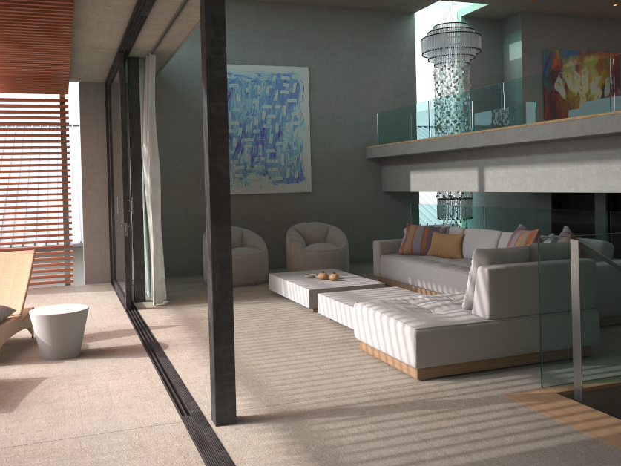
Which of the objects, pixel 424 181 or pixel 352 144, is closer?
pixel 424 181

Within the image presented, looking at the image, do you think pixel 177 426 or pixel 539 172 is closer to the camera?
pixel 177 426

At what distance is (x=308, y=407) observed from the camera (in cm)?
410

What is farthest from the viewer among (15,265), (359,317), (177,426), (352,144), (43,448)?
(352,144)

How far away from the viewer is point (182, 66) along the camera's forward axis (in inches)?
390

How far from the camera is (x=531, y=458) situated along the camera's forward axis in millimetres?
3320

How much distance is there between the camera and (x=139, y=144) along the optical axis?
25.5 ft

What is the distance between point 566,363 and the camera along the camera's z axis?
446cm

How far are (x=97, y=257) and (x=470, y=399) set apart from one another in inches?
271

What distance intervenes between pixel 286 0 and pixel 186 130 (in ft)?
8.64

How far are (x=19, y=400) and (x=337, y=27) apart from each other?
8.17 m

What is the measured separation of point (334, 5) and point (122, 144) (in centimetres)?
501

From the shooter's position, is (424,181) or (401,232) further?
(401,232)

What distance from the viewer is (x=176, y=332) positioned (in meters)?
6.26

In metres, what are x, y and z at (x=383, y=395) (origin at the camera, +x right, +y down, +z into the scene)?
(0.47, 1.04, 4.30)

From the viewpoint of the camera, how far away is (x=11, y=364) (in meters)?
5.31

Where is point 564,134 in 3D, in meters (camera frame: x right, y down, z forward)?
(2.60, -1.01, 6.75)

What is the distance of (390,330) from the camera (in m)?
4.81

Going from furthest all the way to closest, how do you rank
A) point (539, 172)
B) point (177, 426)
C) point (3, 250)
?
point (3, 250) → point (539, 172) → point (177, 426)

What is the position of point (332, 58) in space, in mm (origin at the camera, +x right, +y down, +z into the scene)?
(359, -2898, 10767)

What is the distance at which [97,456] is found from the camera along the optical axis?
348cm

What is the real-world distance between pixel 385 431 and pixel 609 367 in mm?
1861

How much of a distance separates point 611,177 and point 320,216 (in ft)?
16.9
